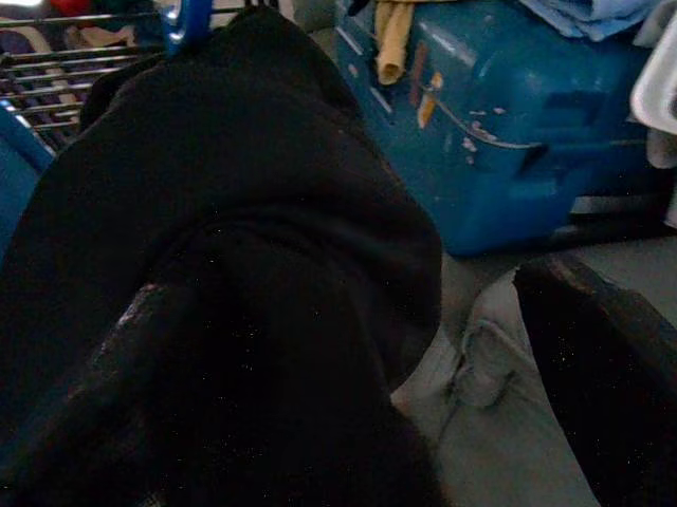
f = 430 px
(1) In three-dimensional space, how far apart are the black garment located at [242, 211] and pixel [259, 299]?
Solution: Approximately 0.9 inches.
(2) In three-dimensional space, how far apart are pixel [174, 398] and pixel [572, 343]?
Solution: Approximately 2.7 inches.
(3) In three-dimensional space, how far apart are pixel [383, 213] and pixel [146, 450]?
Solution: Approximately 2.9 inches.
